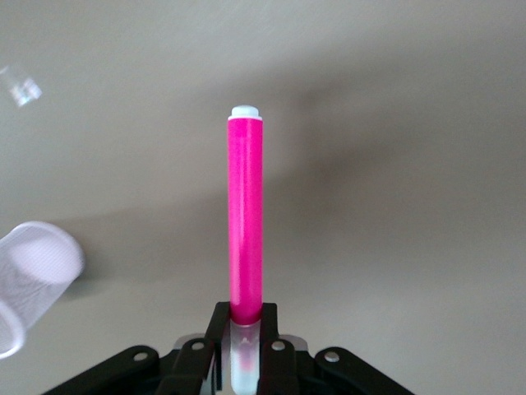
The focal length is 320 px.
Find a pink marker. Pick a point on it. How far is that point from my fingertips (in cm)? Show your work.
Where the fingertips would meet: at (245, 321), depth ~ 16.4 cm
Pink marker: at (245, 123), depth ~ 13.3 cm
Forward = object depth - fingertip depth = 13.3 - 16.4 = -3.1 cm
Right of the fingertips ~ 0.2 cm
Down from the fingertips ~ -9.5 cm
Distance = sqrt(forward**2 + right**2 + down**2) = sqrt((-3.1)**2 + 0.2**2 + (-9.5)**2) = 10.0 cm
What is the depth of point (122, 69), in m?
0.250
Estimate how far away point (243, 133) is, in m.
0.133
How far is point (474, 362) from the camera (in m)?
0.380
